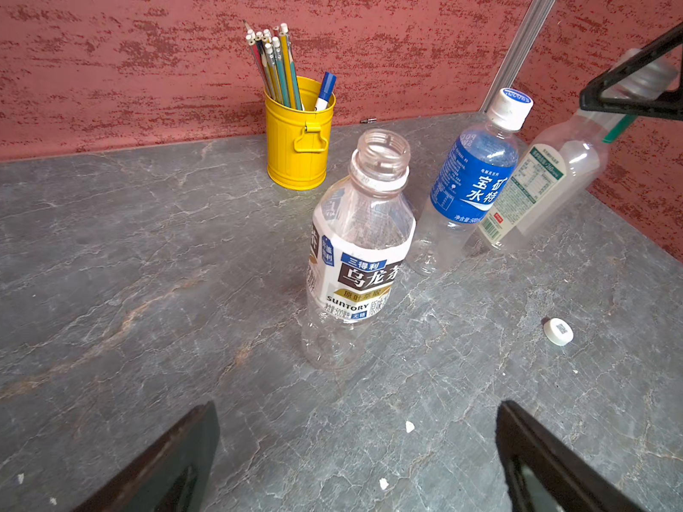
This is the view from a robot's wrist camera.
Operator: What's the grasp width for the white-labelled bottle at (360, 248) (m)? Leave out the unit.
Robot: 0.058
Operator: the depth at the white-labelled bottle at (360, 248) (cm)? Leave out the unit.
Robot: 15.8
